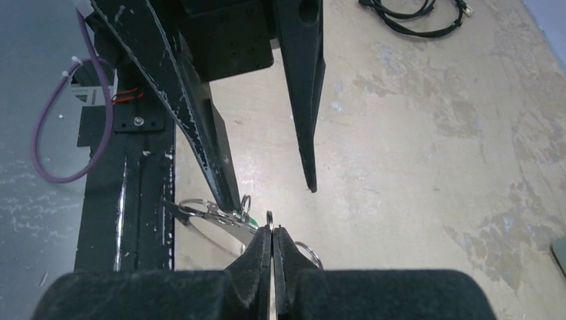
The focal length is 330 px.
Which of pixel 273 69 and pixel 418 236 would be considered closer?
pixel 418 236

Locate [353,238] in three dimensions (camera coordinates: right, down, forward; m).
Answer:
(0.093, 0.103, 0.443)

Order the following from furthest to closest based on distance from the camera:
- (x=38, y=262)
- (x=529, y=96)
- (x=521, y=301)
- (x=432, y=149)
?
(x=529, y=96) > (x=432, y=149) > (x=521, y=301) > (x=38, y=262)

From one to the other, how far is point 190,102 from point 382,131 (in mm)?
427

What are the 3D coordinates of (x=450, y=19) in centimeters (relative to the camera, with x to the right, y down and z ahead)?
(32.6, -27.4, 64.8)

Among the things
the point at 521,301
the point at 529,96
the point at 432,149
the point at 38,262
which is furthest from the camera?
the point at 529,96

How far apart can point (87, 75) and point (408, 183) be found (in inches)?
19.95

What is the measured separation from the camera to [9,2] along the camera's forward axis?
0.540 metres

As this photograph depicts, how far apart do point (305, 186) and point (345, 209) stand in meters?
0.062

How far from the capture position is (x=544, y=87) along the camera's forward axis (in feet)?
1.976

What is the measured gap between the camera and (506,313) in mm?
424

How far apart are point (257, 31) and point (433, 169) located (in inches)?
16.66

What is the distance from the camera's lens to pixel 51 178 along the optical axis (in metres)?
0.416

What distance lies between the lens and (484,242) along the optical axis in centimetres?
46.2

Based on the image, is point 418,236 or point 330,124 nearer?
point 418,236

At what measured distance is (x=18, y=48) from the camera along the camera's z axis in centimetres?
50.3

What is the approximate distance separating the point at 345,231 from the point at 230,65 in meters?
0.325

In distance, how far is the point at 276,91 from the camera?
0.531m

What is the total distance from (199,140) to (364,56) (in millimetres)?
505

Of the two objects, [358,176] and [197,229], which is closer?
[197,229]

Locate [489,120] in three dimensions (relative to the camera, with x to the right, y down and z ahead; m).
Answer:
(0.342, -0.065, 0.553)

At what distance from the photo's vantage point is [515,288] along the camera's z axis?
439 millimetres

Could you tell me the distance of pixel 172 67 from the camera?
0.132 metres
